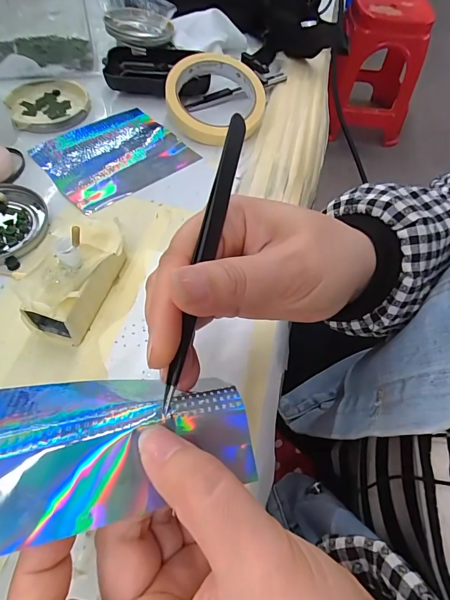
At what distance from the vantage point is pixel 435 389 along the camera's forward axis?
18.6 cm

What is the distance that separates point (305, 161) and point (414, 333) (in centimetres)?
20.7

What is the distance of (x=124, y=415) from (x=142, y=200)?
0.221m

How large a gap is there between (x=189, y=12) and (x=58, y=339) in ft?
1.469

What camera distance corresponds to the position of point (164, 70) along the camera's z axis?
1.345 feet

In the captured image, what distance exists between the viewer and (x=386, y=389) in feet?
0.744

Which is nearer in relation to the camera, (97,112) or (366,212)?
(366,212)

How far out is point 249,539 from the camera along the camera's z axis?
106 millimetres

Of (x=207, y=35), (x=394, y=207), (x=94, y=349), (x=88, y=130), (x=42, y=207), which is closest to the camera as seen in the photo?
(x=394, y=207)

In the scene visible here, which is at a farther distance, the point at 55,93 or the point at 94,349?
the point at 55,93

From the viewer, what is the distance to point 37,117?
367mm

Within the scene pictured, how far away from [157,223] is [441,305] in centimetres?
21.2

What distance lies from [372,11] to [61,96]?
168.2 cm

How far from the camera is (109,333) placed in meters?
0.241

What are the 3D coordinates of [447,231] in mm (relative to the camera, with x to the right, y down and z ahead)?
(128, -39, 209)

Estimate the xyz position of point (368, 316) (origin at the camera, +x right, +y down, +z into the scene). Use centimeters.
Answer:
(8.7, 1.0, 22.2)

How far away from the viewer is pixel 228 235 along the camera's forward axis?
6.38 inches

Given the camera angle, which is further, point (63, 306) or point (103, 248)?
point (103, 248)

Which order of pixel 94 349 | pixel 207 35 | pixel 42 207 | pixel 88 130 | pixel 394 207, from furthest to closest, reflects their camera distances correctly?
pixel 207 35 > pixel 88 130 > pixel 42 207 > pixel 94 349 > pixel 394 207

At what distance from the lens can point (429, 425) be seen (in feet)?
0.573

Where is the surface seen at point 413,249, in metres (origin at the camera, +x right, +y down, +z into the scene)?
(0.102, -0.027, 0.196)

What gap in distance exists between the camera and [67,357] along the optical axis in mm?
232
